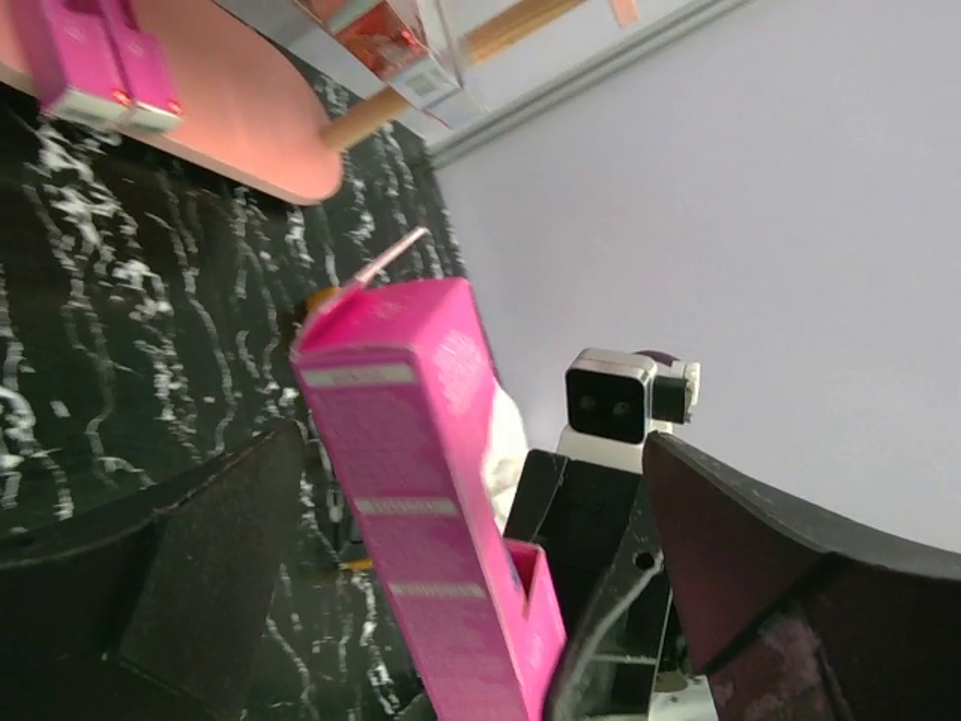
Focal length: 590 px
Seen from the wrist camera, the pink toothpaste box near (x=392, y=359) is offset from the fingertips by 17 mm left.
